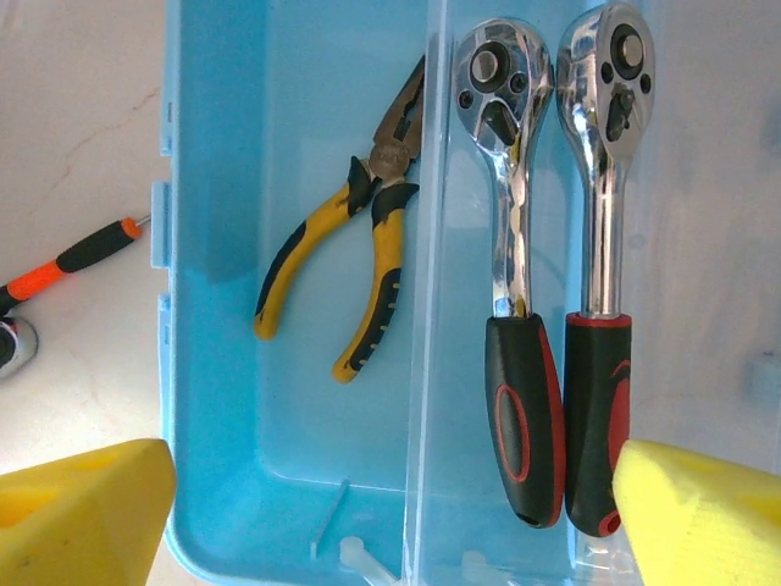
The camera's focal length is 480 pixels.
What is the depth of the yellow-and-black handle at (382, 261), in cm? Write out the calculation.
Actual size ~ 9.1 cm
Opposite edges: (354, 376), (402, 183)
Size in the image = sqrt((402 - 354)**2 + (376 - 183)**2) = 199 px
Distance from the camera = focal length * actual size / size in the image = 480 * 9.1 / 199 = 21.9 cm
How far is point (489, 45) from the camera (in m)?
0.130
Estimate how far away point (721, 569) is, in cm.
6.6
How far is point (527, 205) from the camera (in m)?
0.136
